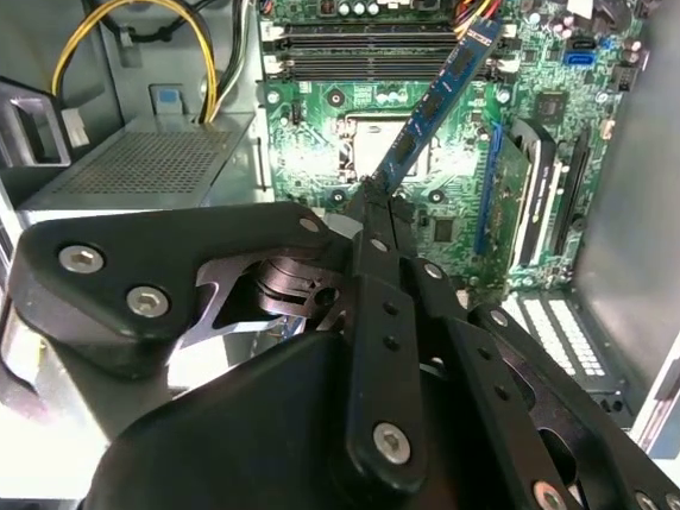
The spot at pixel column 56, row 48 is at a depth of 10.2 in.
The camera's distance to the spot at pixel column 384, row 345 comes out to 3.3 in.
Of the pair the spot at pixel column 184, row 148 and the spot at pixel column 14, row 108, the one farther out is the spot at pixel column 184, row 148.
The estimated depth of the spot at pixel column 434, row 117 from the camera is 6.6 in.
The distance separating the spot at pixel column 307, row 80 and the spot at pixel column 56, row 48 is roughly 5.8 in.
